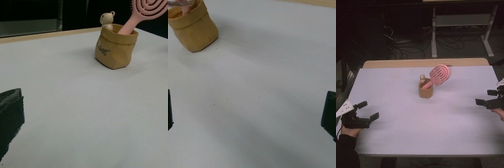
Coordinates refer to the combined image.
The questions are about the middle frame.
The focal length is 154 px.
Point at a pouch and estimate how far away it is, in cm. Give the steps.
Location: (193, 28)
Edges: (175, 34), (209, 17)
Span in pixels = √((209 − 175)² + (34 − 17)²) = 38 px
Physical span ≈ 7.1 cm
Distance = focal length × physical span / span in pixels = 154 × 7.1 / 38 = 28.8 cm
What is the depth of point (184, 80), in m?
0.27
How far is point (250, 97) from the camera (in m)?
0.22
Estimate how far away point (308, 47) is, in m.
0.25
